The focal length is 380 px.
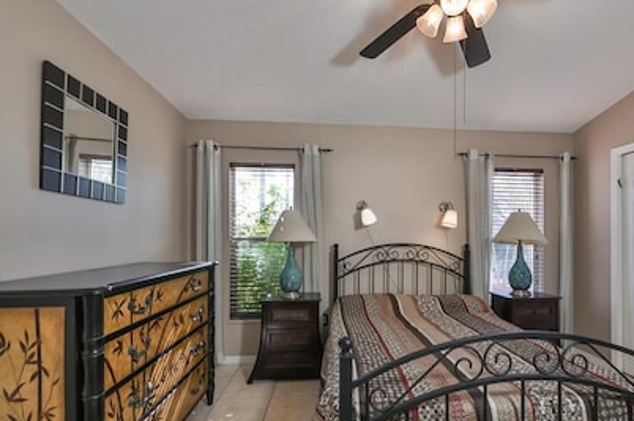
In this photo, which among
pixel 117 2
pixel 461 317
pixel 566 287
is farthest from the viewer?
pixel 566 287

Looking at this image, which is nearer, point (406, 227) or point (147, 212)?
point (147, 212)

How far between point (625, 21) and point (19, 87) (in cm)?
349

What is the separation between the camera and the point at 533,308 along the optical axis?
3250mm

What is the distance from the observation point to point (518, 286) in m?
3.45

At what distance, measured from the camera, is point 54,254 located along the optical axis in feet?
6.94

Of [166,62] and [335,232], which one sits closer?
[166,62]

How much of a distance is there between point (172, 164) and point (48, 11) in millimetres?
1675

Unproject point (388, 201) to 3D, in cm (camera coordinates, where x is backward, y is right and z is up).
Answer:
(-387, 76, 9)

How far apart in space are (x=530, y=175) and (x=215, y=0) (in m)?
3.37

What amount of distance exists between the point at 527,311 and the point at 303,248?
2.16 m

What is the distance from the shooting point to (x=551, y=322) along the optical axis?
3.21 meters

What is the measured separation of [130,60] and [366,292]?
9.03 ft

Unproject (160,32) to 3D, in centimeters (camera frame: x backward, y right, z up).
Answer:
(-265, -97, 112)

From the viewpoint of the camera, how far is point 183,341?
7.72ft

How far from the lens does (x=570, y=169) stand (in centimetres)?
384

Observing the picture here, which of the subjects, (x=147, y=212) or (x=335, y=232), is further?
(x=335, y=232)

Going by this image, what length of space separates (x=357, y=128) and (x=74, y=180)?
8.20 ft

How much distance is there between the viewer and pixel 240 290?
3.91 m

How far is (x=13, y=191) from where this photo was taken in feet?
6.17

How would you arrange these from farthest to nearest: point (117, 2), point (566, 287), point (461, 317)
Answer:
point (566, 287), point (461, 317), point (117, 2)

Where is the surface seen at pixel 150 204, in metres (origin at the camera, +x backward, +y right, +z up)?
(-3.28, -1.32, 0.04)

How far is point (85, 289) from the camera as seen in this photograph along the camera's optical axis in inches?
57.9
